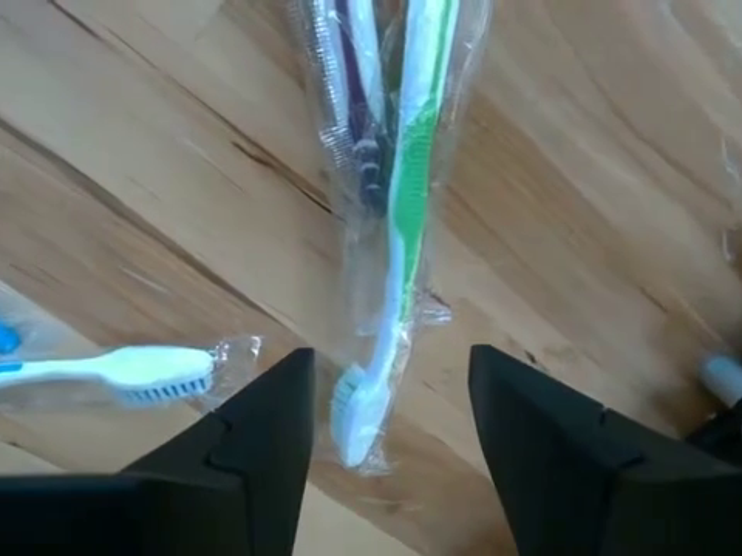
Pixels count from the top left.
In the gripper frame, the vertical correction needed to align with the blue-handled toothbrush seen at (36, 379) is 2.7 centimetres down.
Relative to the jaws and in their own frame, the green-handled toothbrush seen at (393, 232) is 0.1 centimetres to the left, 2.2 centimetres up and 2.7 centimetres forward.
The remaining forward travel before the fingers are even with the blue-handled toothbrush seen at (36, 379) is 3.6 centimetres.
Relative to the gripper, the blue-handled toothbrush seen at (36, 379) is on the left.
